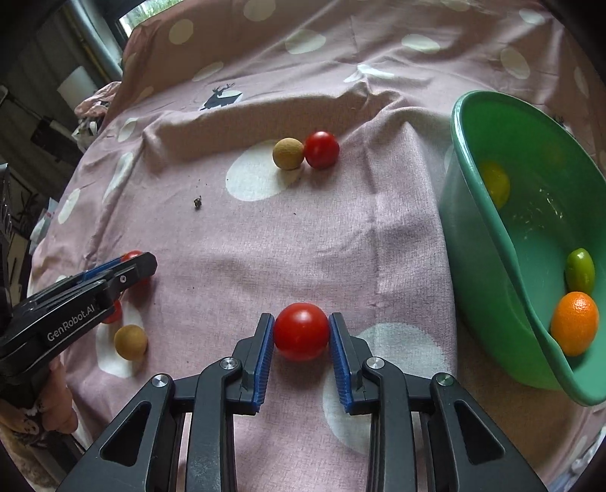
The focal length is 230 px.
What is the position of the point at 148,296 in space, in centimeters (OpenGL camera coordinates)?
(-12.0, -2.8, -15.3)

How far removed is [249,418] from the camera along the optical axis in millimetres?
108

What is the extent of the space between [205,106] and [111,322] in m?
0.286

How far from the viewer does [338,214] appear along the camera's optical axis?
152mm

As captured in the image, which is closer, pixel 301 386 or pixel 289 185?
pixel 301 386

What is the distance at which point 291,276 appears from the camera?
0.141 m

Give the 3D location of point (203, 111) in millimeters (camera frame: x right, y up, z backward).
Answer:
(-103, 154, -192)

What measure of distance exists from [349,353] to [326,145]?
13.9cm

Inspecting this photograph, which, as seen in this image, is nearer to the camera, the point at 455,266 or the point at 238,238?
the point at 455,266

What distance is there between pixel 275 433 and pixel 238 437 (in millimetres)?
21

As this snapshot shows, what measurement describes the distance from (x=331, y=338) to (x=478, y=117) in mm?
163

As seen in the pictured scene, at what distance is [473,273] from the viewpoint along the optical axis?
0.255ft

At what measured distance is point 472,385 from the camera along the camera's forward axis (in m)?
0.093

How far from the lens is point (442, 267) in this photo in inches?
3.74

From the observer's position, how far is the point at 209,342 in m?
0.132

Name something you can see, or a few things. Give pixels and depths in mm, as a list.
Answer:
- green bowl (492, 242): 58 mm

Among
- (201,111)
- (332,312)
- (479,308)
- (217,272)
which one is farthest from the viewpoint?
(201,111)

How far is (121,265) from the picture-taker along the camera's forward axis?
121mm
